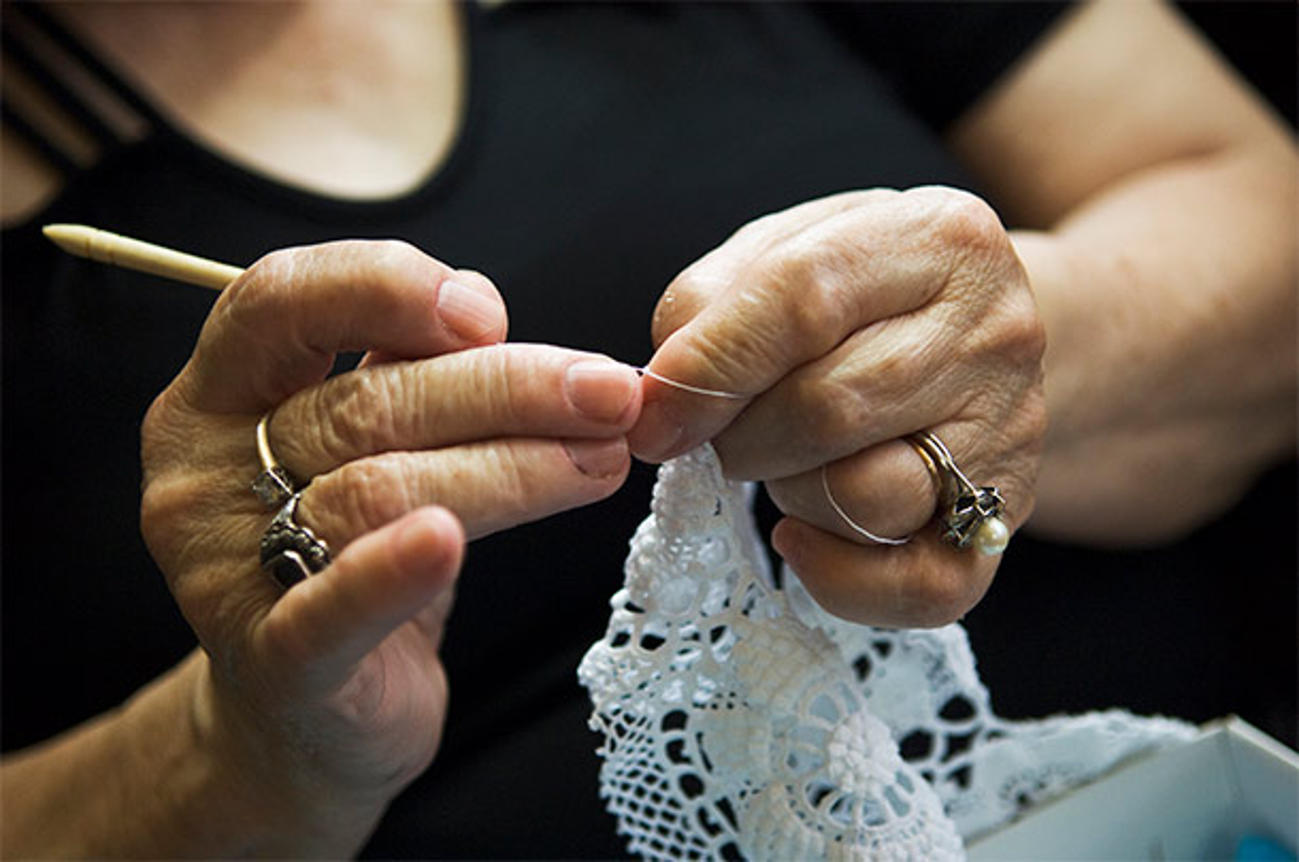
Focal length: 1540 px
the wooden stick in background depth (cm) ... 30.1
